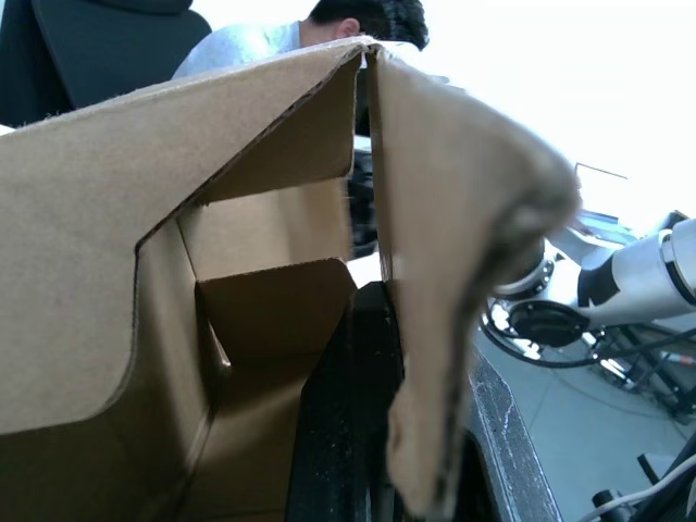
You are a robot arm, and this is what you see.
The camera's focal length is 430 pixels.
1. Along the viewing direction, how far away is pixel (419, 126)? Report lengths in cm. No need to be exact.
6 centimeters
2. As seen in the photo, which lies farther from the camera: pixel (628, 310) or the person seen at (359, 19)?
the person seen at (359, 19)
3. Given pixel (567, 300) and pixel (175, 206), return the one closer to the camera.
pixel (175, 206)
